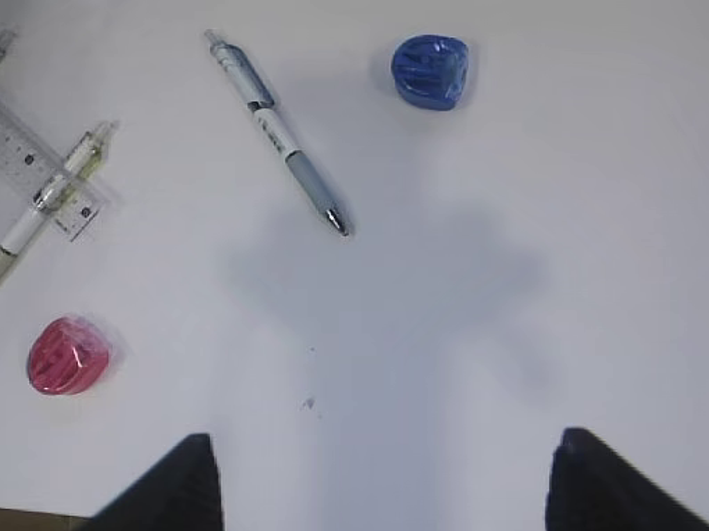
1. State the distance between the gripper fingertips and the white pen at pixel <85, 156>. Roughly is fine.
14 inches
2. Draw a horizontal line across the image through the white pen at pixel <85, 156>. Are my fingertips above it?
no
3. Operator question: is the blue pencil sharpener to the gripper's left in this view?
no
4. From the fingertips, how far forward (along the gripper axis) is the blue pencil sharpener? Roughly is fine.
12 inches
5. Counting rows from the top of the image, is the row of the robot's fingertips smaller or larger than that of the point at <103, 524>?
smaller
